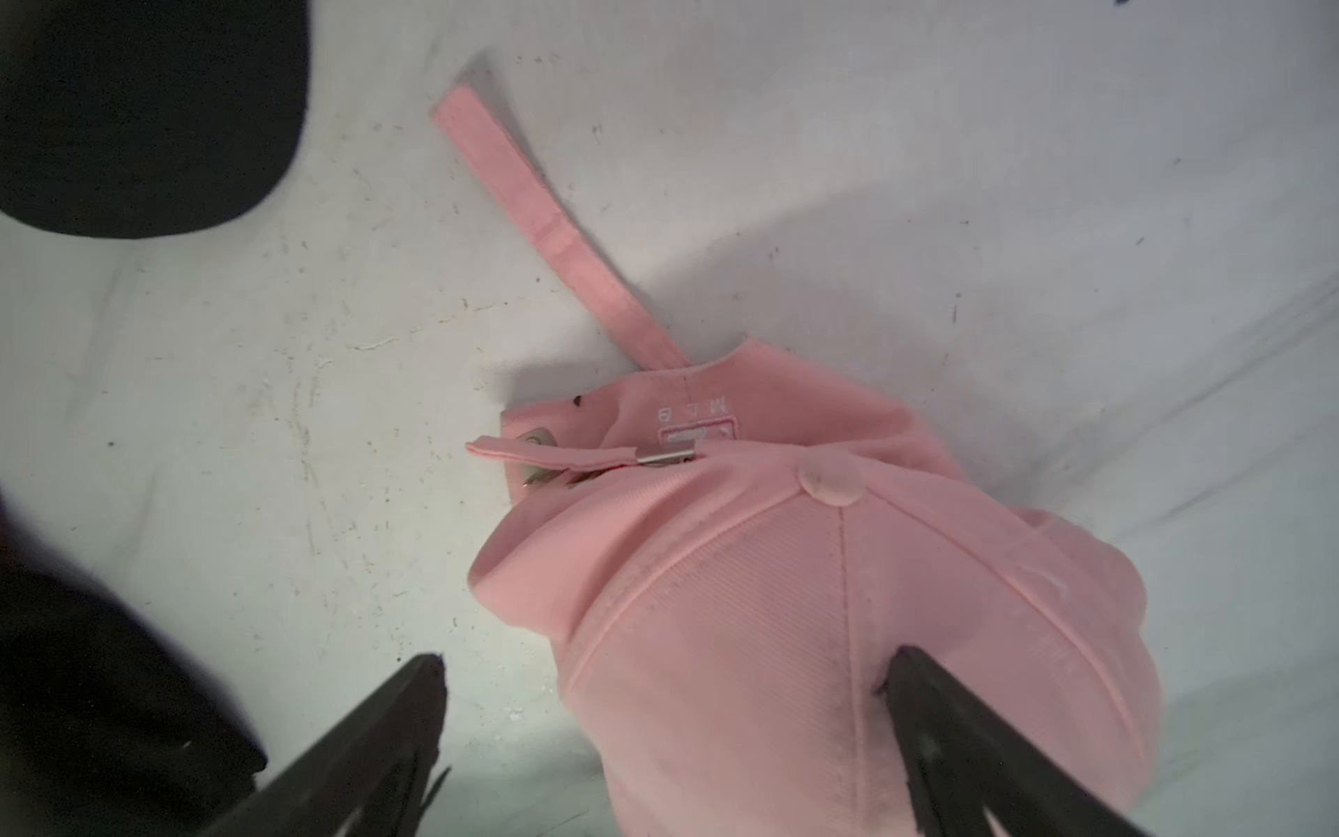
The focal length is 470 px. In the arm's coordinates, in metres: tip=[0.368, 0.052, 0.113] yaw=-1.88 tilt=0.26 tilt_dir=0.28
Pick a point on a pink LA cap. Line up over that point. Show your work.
Pink LA cap: at (727, 585)
Going straight down, the gripper lands at: (670, 643)
Offset right in the picture ≈ 0.012 m
Offset up in the picture ≈ 0.012 m
Picture right, in the arm's axes = (cos(yaw), sin(yaw)) = (cos(-1.88), sin(-1.88)) = (-0.304, -0.953)
Picture up, in the arm's axes = (-sin(yaw), cos(yaw)) = (0.953, -0.304)
Move = offset right * picture right + offset up * picture up = 0.012 * (-0.304, -0.953) + 0.012 * (0.953, -0.304) = (0.008, -0.015) m
Goal = tip + move = (0.368, 0.052) + (0.008, -0.015) = (0.376, 0.037) m
Length of the move = sqrt(0.008^2 + (-0.015)^2) = 0.017 m
Lined up before the move (within 0.02 m)? 0.017 < 0.02, so yes
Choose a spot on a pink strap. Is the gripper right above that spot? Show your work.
Pink strap: at (462, 117)
Going straight down, the gripper lands at: (670, 643)
Offset right in the picture ≈ -0.089 m
Offset up in the picture ≈ 0.126 m
Picture right, in the arm's axes = (cos(yaw), sin(yaw)) = (cos(-1.88), sin(-1.88)) = (-0.304, -0.953)
Picture up, in the arm's axes = (-sin(yaw), cos(yaw)) = (0.953, -0.304)
Move = offset right * picture right + offset up * picture up = -0.089 * (-0.304, -0.953) + 0.126 * (0.953, -0.304) = (0.147, 0.047) m
Goal = tip + move = (0.368, 0.052) + (0.147, 0.047) = (0.515, 0.099) m
Length of the move = sqrt(0.147^2 + 0.047^2) = 0.154 m
Lined up (within 0.02 m)? 0.154 >= 0.02, so no
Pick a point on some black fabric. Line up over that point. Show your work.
Black fabric: at (150, 94)
Going straight down, the gripper lands at: (670, 643)
Offset right in the picture ≈ -0.200 m
Offset up in the picture ≈ 0.133 m
Picture right, in the arm's axes = (cos(yaw), sin(yaw)) = (cos(-1.88), sin(-1.88)) = (-0.304, -0.953)
Picture up, in the arm's axes = (-sin(yaw), cos(yaw)) = (0.953, -0.304)
Move = offset right * picture right + offset up * picture up = -0.200 * (-0.304, -0.953) + 0.133 * (0.953, -0.304) = (0.188, 0.150) m
Goal = tip + move = (0.368, 0.052) + (0.188, 0.150) = (0.556, 0.202) m
Length of the move = sqrt(0.188^2 + 0.150^2) = 0.241 m
Lined up before the move (within 0.02 m)? 0.241 >= 0.02, so no
